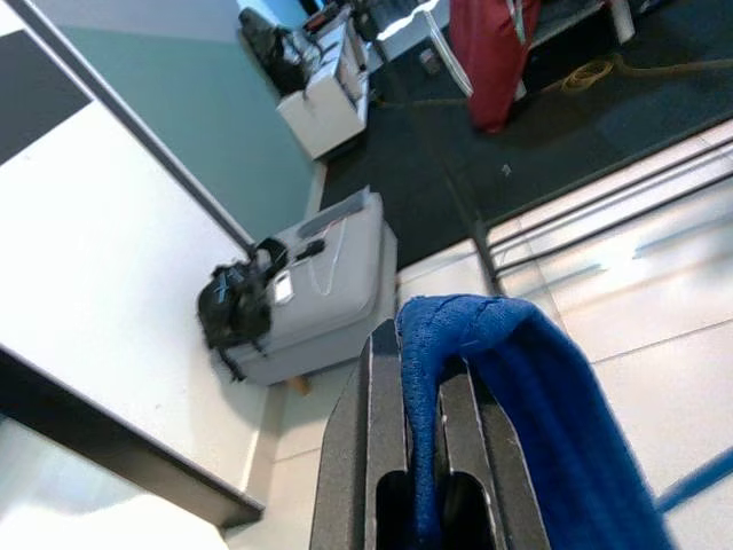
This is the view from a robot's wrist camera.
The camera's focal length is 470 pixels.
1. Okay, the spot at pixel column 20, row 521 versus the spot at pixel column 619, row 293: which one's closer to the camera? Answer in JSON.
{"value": "spot at pixel column 20, row 521"}
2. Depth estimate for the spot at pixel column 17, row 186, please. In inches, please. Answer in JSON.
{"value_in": 37.3}
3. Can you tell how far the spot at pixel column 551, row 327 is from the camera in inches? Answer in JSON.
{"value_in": 3.8}
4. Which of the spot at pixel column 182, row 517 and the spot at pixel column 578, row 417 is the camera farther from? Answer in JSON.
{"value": "spot at pixel column 182, row 517"}
